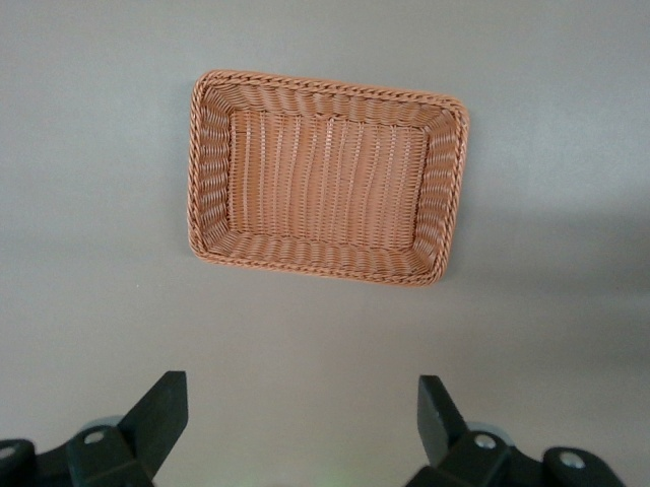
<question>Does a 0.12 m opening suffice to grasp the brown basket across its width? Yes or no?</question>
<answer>no</answer>
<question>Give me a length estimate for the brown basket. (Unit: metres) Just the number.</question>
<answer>0.343</answer>
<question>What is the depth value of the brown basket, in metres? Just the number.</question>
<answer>0.556</answer>
